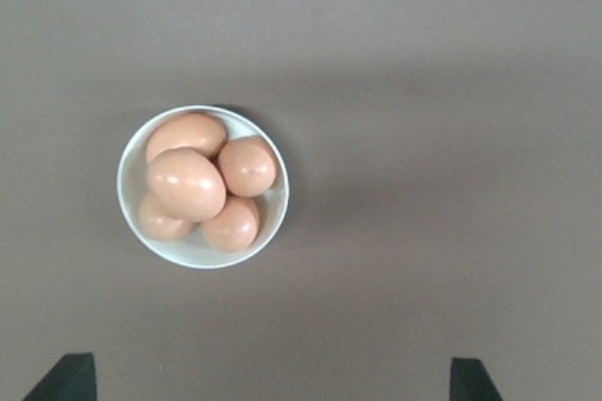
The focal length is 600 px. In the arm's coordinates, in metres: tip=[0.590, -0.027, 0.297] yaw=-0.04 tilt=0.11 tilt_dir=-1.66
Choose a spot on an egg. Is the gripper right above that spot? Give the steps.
Egg: pixel (182, 177)
Spot straight below the gripper: (303, 144)
Error right in the picture ~ -0.078 m
Error up in the picture ~ -0.009 m
Picture right, in the arm's axes = (cos(yaw), sin(yaw)) = (cos(-0.04), sin(-0.04)) = (0.999, -0.040)
Picture up, in the arm's axes = (-sin(yaw), cos(yaw)) = (0.040, 0.999)
Move = error right * picture right + error up * picture up = -0.078 * (0.999, -0.040) + (-0.009) * (0.040, 0.999) = (-0.078, -0.006) m
New position = tip + move = (0.590, -0.027) + (-0.078, -0.006) = (0.512, -0.033) m
Distance to move = sqrt((-0.078)**2 + (-0.006)**2) = 0.078 m
Lined up (within 0.02 m)? 0.078 >= 0.02, so no
